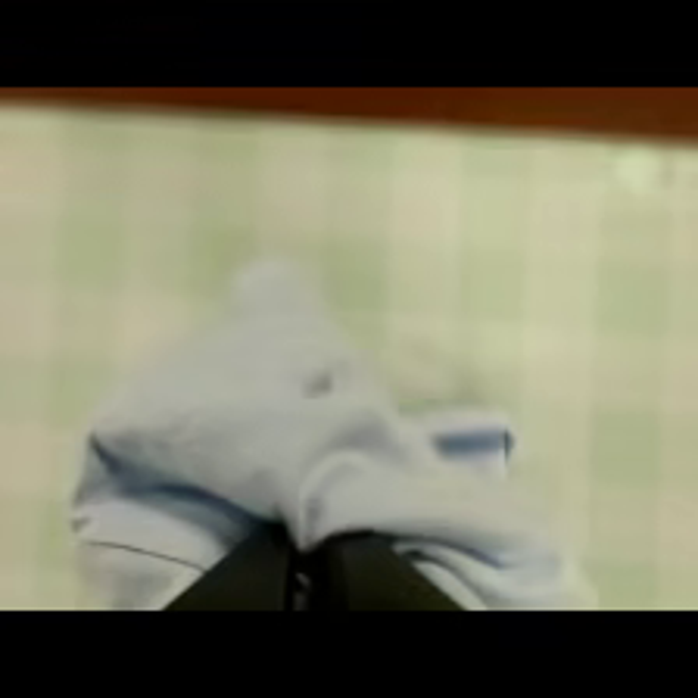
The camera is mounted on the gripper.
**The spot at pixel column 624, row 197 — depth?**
It's about 16.0 in away.

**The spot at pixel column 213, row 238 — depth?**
It's about 16.5 in away.

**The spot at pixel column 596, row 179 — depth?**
It's about 16.1 in away.

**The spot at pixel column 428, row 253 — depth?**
It's about 16.2 in away.

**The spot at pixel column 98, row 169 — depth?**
It's about 16.7 in away.

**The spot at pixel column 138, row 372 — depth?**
It's about 16.3 in away.

